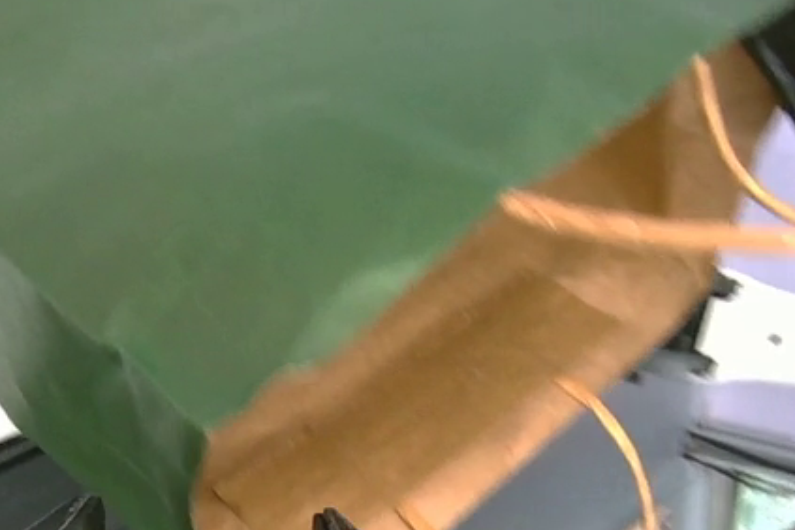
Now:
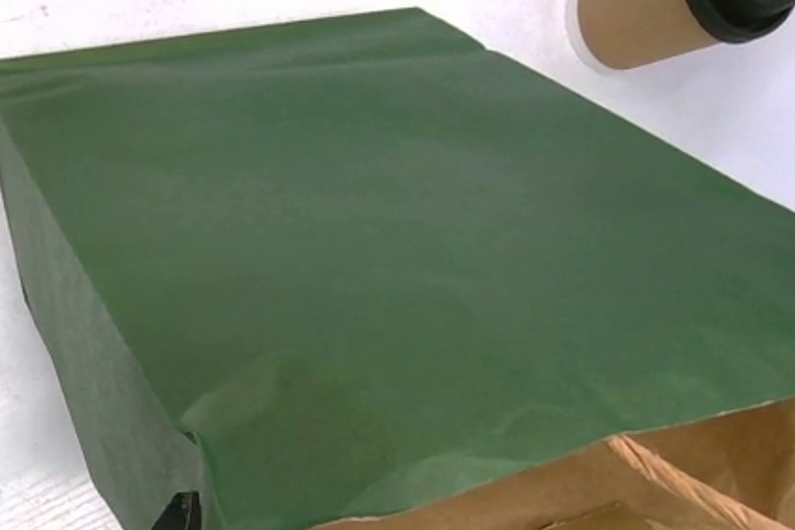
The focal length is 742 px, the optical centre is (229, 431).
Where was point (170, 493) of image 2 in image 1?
moved
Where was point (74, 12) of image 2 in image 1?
out of view
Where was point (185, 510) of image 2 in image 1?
on the gripper
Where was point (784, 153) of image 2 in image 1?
hidden
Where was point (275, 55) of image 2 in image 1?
out of view
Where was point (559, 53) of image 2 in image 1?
out of view
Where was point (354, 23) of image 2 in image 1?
out of view
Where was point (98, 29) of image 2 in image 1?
out of view
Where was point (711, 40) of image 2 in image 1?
out of view
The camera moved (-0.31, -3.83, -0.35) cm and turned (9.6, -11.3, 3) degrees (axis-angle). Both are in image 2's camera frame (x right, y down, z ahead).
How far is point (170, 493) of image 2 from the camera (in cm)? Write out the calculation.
Same point in image 1: it moved, so can't triangulate
Depth ≈ 15.3 cm
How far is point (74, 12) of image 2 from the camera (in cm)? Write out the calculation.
Same point in image 1: out of view, so can't triangulate
Depth ≈ 35.4 cm
